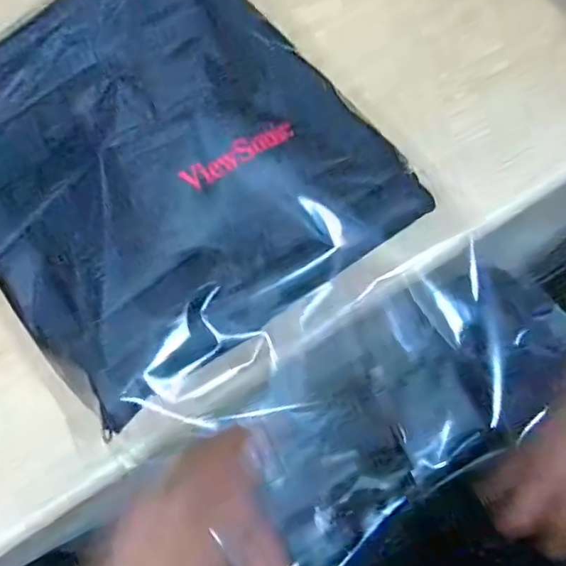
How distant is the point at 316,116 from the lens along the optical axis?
15.58 inches

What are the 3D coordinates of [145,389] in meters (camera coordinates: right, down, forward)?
(-0.079, 0.061, 0.322)

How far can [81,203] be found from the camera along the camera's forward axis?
36.3 cm

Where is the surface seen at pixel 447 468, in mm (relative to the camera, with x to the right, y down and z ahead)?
(106, 121, 366)

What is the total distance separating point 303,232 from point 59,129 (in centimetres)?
17.9

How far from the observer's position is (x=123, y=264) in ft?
1.14

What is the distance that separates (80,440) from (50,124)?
210 millimetres

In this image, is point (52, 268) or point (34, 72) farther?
point (34, 72)

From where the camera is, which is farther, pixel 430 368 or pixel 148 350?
pixel 430 368

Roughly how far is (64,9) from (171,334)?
10.10 inches

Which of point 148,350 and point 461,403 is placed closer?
point 148,350

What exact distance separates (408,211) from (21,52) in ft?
0.96

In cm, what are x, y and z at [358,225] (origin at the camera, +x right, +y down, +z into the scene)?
(4.9, -3.7, 37.1)

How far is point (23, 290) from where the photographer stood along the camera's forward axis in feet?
1.14

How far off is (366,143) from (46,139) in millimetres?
215

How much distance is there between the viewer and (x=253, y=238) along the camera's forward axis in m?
0.36

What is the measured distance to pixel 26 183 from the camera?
373mm

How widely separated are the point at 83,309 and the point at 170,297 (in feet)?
0.17

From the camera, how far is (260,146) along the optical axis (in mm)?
373

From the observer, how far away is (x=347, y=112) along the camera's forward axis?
40.5 centimetres

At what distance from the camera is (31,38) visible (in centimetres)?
40.9
